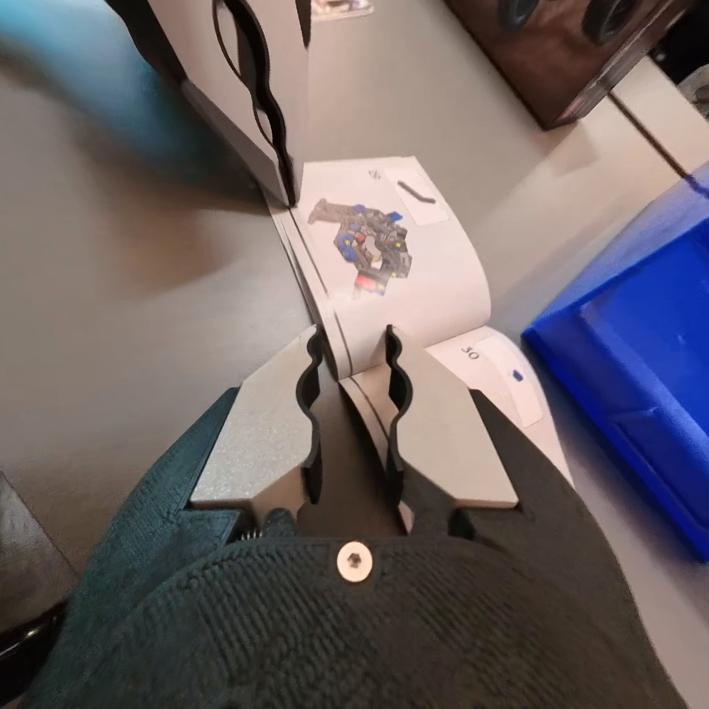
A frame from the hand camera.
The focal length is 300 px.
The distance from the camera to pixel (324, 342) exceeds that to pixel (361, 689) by 11.9 centimeters.
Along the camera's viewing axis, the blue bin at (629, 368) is 14.3 centimeters out.
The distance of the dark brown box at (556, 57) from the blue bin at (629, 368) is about 27.5 centimeters.
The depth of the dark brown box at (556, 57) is 24.7 centimeters.
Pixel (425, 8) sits 28.1 centimeters from the camera.
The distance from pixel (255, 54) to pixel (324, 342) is 13.6 centimeters.
